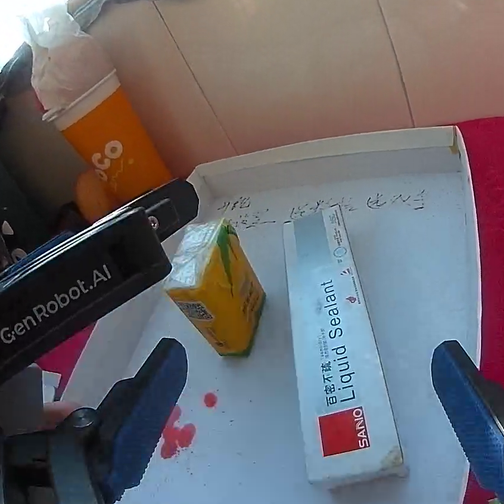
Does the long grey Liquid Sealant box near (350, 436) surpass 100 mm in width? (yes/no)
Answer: No
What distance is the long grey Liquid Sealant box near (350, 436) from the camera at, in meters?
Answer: 0.146 m
